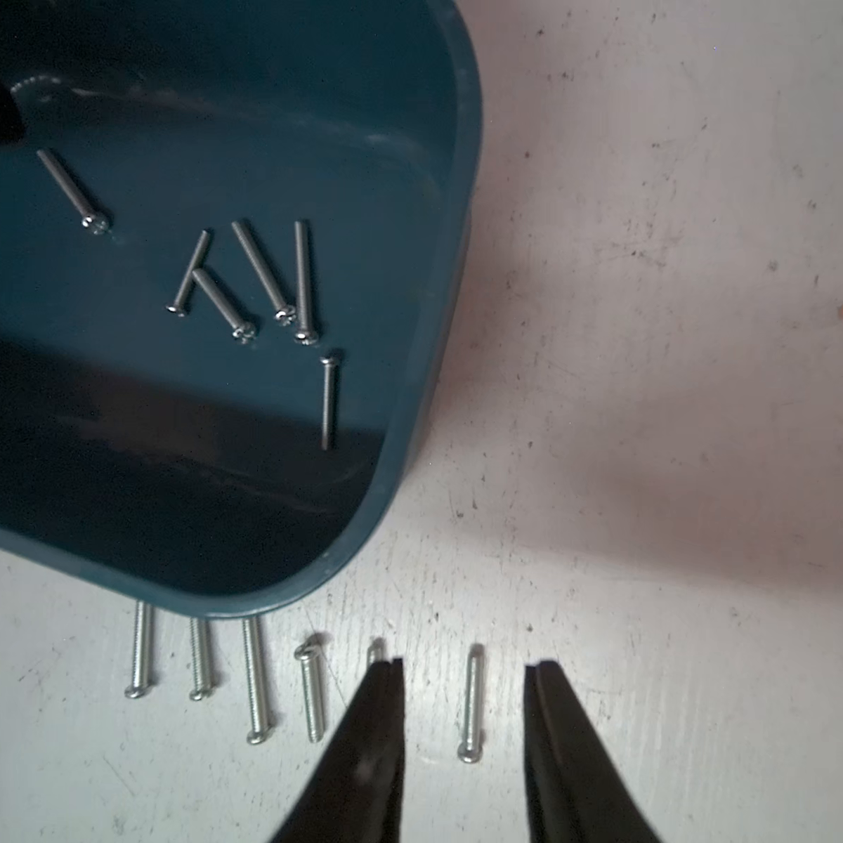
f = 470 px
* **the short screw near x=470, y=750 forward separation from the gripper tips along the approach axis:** 4.2 centimeters.
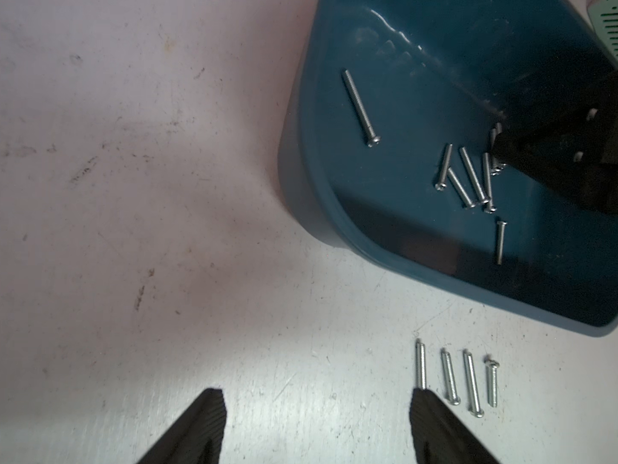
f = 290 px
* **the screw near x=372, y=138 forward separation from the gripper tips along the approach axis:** 11.7 centimeters.
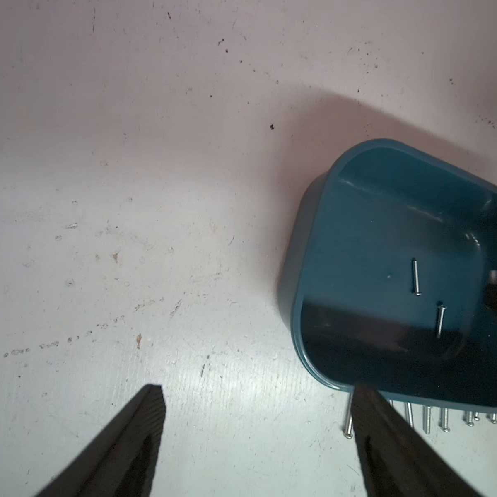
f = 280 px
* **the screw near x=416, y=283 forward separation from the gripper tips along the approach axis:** 16.7 centimeters.
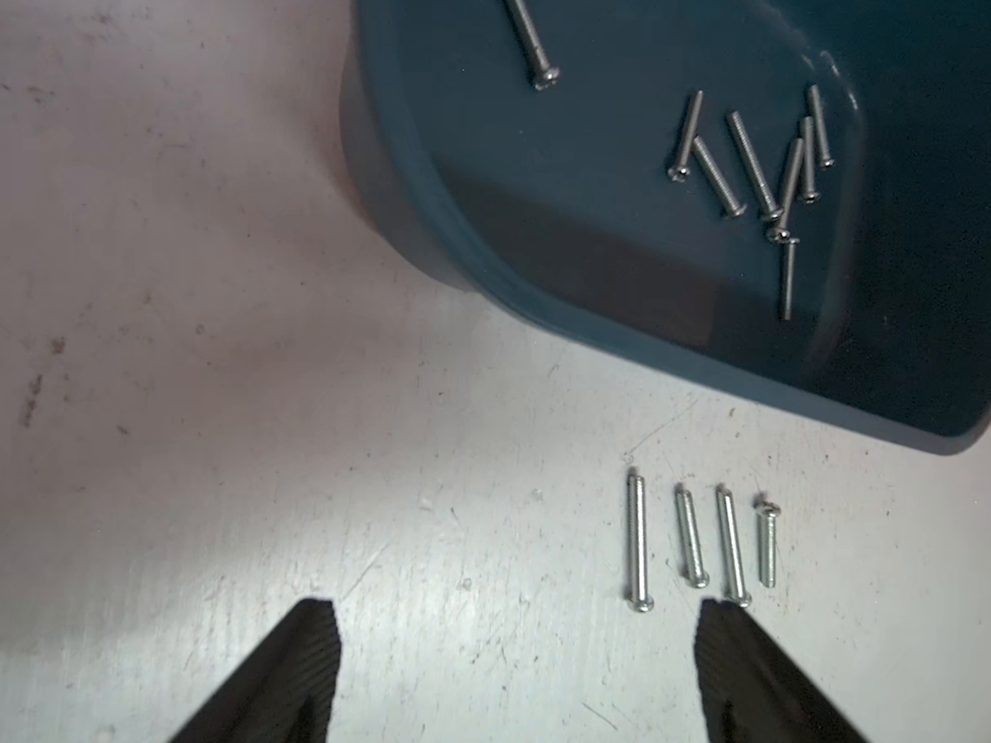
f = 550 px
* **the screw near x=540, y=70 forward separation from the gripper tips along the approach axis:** 11.5 centimeters.
